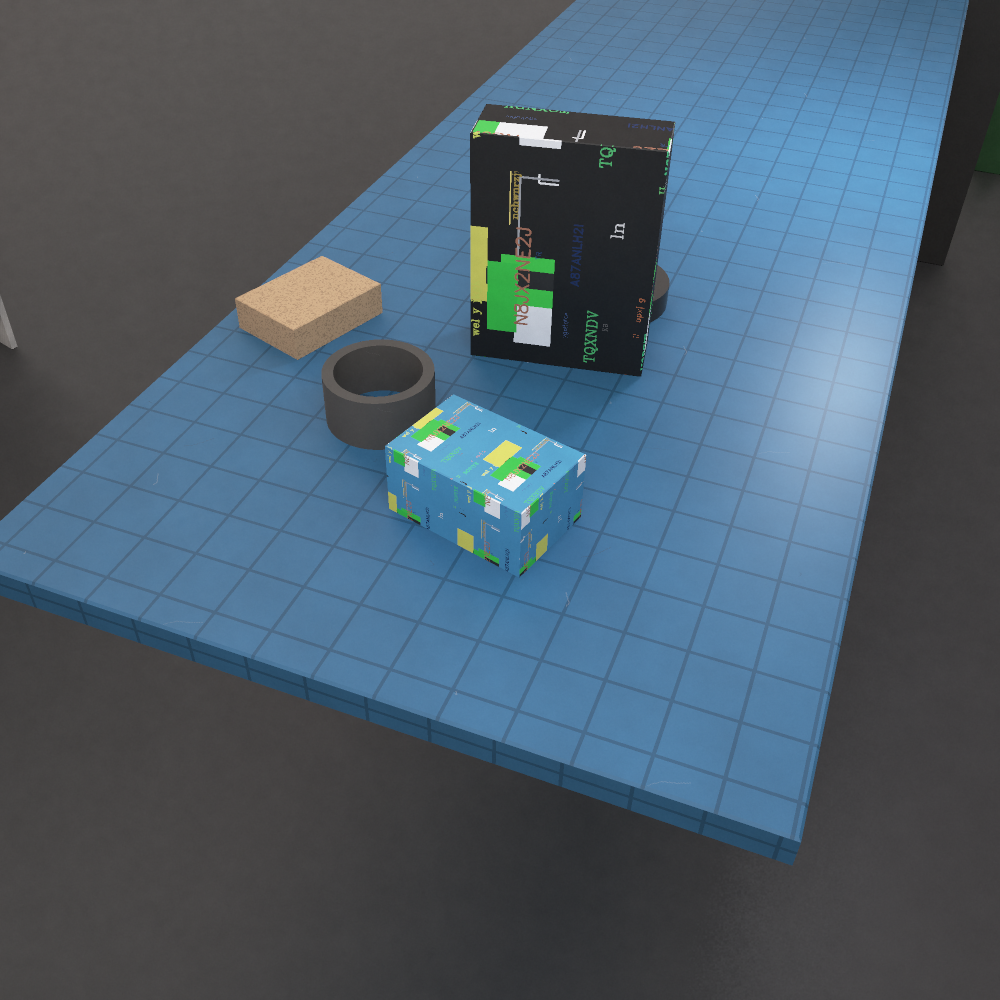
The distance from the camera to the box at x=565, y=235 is 911 millimetres.
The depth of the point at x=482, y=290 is 963 millimetres.
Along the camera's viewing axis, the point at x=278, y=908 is 1407 millimetres out.
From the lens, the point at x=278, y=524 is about 832 millimetres away.
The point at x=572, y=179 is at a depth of 877 millimetres.
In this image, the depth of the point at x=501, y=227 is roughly 918 millimetres.
